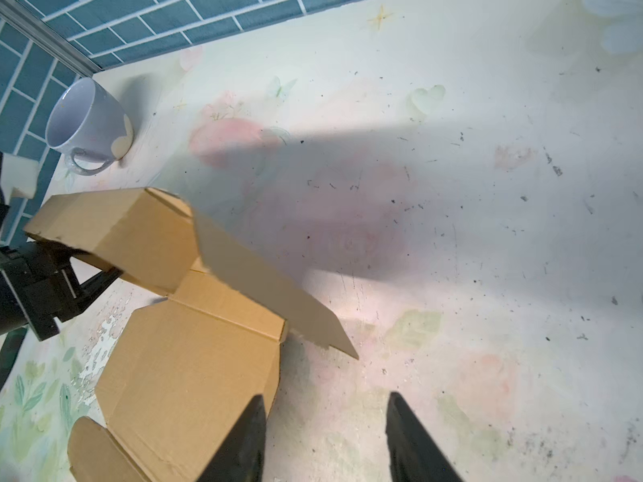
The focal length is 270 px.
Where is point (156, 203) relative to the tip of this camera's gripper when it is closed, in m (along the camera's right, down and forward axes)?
(-0.084, -0.072, 0.050)

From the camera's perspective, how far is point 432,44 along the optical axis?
311mm

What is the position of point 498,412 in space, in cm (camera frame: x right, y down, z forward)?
(13.2, 12.0, 19.7)

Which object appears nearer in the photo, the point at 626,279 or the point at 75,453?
the point at 626,279

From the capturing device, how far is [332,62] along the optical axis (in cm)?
36.1

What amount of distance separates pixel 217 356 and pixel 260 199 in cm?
17.6

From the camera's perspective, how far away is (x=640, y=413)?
171 millimetres

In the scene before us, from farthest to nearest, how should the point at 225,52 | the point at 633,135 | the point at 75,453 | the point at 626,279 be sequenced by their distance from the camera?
the point at 225,52 → the point at 75,453 → the point at 633,135 → the point at 626,279

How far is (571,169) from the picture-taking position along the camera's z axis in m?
0.226

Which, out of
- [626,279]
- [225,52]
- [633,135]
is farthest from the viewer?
[225,52]

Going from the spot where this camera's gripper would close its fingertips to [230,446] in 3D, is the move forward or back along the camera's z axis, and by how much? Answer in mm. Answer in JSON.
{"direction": "back", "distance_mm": 23}

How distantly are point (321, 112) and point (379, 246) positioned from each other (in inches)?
7.17

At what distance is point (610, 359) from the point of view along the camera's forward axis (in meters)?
0.183

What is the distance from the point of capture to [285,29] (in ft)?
1.362

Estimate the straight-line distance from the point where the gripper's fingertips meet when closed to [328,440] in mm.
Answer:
181

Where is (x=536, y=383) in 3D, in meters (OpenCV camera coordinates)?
(0.157, 0.098, 0.194)

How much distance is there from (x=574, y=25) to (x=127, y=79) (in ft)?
2.299

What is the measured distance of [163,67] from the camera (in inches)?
20.46

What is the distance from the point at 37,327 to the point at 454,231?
360 mm

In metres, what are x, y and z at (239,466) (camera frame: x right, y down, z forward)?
(-0.020, 0.052, 0.064)

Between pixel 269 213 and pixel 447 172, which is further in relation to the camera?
pixel 269 213

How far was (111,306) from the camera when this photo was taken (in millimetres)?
392

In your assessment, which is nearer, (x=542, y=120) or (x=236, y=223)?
(x=542, y=120)

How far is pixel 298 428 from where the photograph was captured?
0.246m

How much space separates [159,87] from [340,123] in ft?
1.262

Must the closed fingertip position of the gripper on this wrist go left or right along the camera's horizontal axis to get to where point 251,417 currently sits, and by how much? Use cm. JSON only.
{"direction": "left", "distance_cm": 2.0}

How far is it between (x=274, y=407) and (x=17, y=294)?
0.227 m
